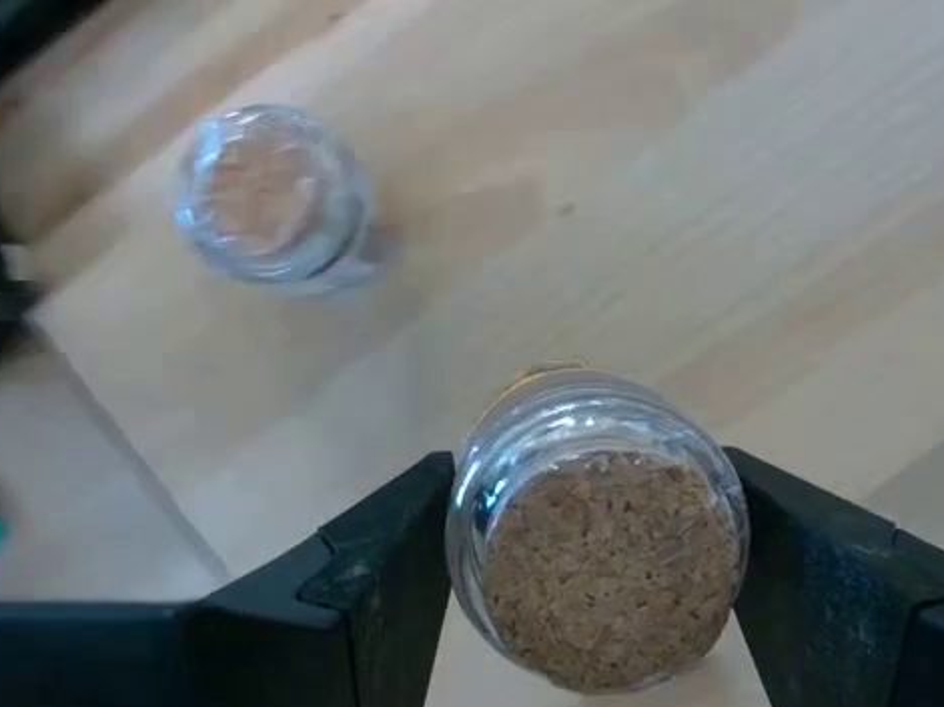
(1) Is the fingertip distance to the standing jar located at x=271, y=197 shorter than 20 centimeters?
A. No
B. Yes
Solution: B
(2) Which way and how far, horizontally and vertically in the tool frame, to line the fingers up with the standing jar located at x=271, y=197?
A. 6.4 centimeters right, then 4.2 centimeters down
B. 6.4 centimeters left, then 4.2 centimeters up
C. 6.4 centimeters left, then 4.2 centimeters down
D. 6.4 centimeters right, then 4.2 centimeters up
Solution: B
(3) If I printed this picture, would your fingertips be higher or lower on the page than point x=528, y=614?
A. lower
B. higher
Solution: B
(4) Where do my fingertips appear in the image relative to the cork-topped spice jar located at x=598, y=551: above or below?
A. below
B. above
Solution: B
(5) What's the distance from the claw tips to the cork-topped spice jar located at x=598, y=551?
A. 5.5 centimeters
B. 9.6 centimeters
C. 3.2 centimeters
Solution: C
